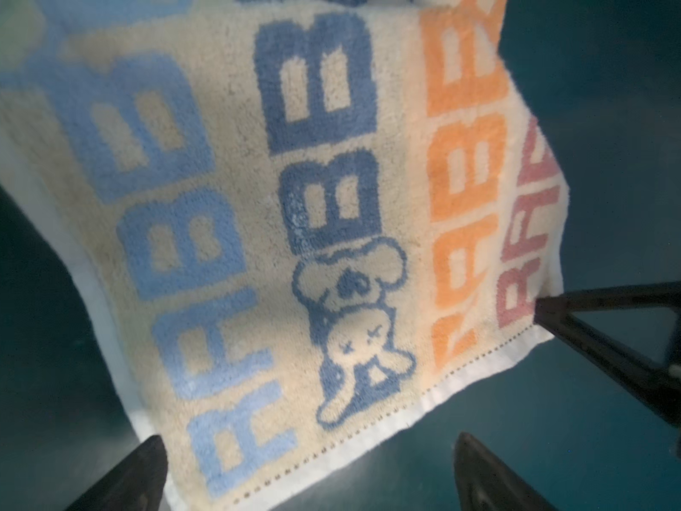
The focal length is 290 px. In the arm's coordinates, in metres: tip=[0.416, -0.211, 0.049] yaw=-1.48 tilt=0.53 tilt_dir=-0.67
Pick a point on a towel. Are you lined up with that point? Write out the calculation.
Towel: at (284, 176)
Spot straight below the gripper: (279, 384)
Error right in the image: about 0.001 m
Error up in the image: about 0.081 m
Image right, in the arm's axes = (cos(yaw), sin(yaw)) = (cos(-1.48), sin(-1.48)) = (0.091, -0.996)
Image up, in the arm's axes = (-sin(yaw), cos(yaw)) = (0.996, 0.091)
Move = error right * image right + error up * image up = 0.001 * (0.091, -0.996) + 0.081 * (0.996, 0.091) = (0.081, 0.006) m
New position = tip + move = (0.416, -0.211) + (0.081, 0.006) = (0.497, -0.205) m
Length of the move = sqrt(0.081^2 + 0.006^2) = 0.081 m
Lined up (within 0.02 m)? 0.081 >= 0.02, so no
